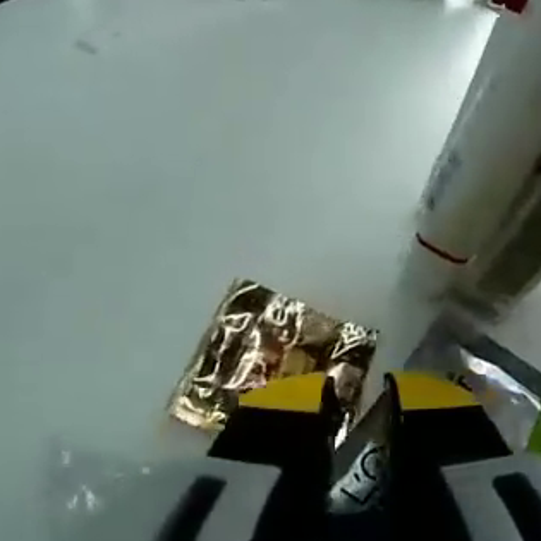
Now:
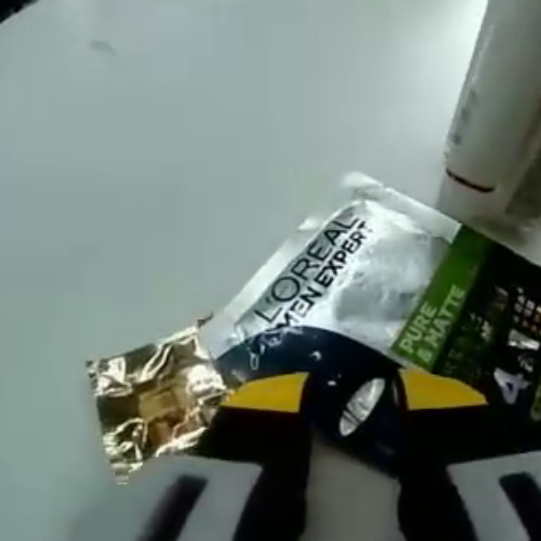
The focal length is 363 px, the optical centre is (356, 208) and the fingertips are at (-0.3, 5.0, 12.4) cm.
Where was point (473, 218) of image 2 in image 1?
[441, 290]
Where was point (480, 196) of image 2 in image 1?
[450, 267]
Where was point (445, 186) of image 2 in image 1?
[413, 251]
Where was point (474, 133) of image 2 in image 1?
[452, 198]
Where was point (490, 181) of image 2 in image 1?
[464, 252]
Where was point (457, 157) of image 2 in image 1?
[429, 222]
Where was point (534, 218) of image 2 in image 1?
[509, 295]
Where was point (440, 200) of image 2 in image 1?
[407, 265]
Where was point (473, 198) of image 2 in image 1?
[442, 268]
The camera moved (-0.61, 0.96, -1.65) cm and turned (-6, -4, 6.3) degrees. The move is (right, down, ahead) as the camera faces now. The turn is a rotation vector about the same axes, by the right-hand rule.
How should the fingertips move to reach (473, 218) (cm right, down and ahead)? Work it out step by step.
In image 1: (441, 290)
Lens distortion: small
With the camera's turn undone = (441, 290) rotated by (6, 4, -6.3) degrees = (473, 241)
Shift in y = 241 - 218 = 23 px
Pixels from centre = 241 - 208 = 33 px
Depth = (focal length * move down - pixels from centre * move ahead) / shift = (363 * 0.96 - 33 * (-1.65)) / 23 = (348.48 - (-54.45)) / 23 = 402.93 / 23 = 17.5 cm
Right of the camera ≈ 5.9 cm
Down from the camera ≈ 0.5 cm
Offset = (right, down, depth) - fingertips = (5.9, 0.5, 17.5) - (-0.3, 5.0, 12.4) = (6.2, -4.5, 5.1) cm
Between the fingers? no
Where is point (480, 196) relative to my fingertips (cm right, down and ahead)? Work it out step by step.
In image 1: (450, 267)
Lens distortion: too large to triangulate
Depth by eye ≈ 15.6 cm
Right of the camera ≈ 5.6 cm
Down from the camera ≈ -0.5 cm
Offset = (right, down, depth) - fingertips = (5.6, -0.5, 15.6) - (-0.3, 5.0, 12.4) = (5.9, -5.5, 3.2) cm
Between the fingers? no
